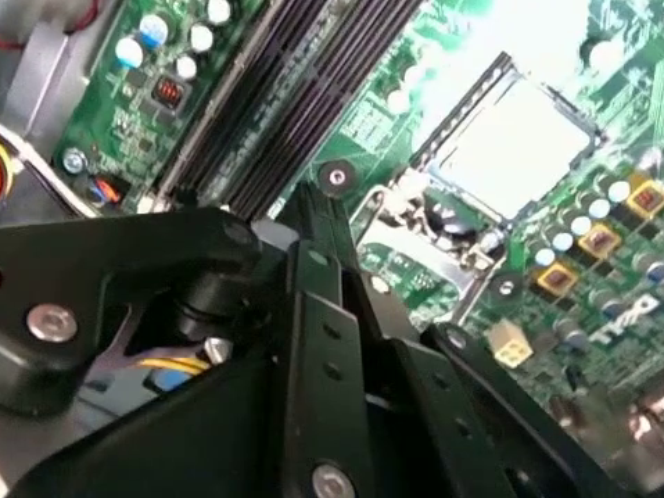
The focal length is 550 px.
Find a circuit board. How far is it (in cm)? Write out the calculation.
Location: (172, 42)
Edges: (118, 18), (219, 76)
Apparent size = √((219 - 118)² + (76 - 18)²) = 116 px
True size ≈ 3.3 cm
Distance from the camera = focal length · true size / apparent size = 550 · 3.3 / 116 = 15.6 cm
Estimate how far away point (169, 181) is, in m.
0.169
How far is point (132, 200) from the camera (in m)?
0.186
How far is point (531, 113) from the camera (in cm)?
16.0
